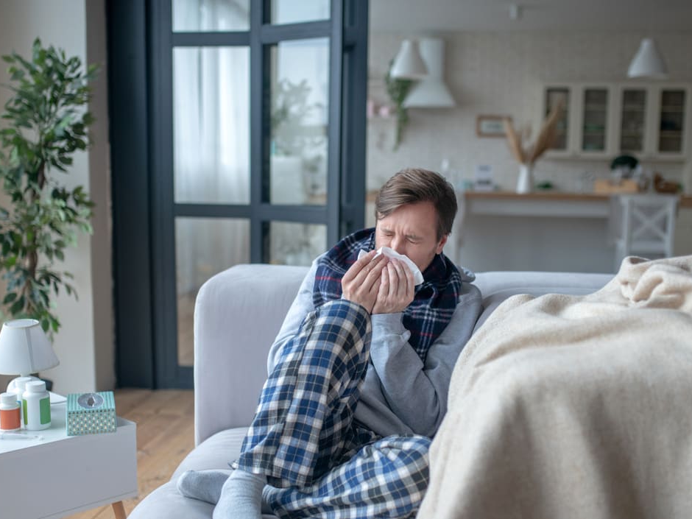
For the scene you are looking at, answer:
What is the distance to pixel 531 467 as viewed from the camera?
1089mm

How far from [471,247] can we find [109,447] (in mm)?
4749

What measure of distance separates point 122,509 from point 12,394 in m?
0.43

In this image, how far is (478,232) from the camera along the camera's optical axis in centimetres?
625

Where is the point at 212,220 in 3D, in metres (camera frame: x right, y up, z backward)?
(-0.62, 0.18, -3.46)

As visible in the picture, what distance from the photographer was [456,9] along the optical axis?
6.60 metres

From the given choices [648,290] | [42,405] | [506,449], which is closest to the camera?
[506,449]

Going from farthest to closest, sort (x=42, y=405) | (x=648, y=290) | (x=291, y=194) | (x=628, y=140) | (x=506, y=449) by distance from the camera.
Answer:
(x=628, y=140) → (x=291, y=194) → (x=42, y=405) → (x=648, y=290) → (x=506, y=449)

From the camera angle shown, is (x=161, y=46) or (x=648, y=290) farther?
(x=161, y=46)

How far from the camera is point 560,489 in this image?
1078 millimetres

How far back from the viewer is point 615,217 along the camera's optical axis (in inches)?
215

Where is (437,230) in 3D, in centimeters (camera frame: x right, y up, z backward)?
(21, 7, -172)

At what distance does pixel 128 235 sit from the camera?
3486 millimetres

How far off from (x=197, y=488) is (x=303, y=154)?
2.00 metres

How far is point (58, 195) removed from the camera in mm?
2953

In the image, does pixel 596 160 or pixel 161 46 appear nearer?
pixel 161 46

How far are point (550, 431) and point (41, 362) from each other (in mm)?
1377

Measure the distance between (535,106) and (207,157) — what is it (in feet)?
16.7

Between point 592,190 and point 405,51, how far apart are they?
197 centimetres

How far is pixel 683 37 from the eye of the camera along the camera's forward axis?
747 cm

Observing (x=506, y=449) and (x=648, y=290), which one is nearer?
(x=506, y=449)

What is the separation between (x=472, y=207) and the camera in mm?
5607

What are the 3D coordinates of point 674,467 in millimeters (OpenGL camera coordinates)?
(476, -300, -1078)
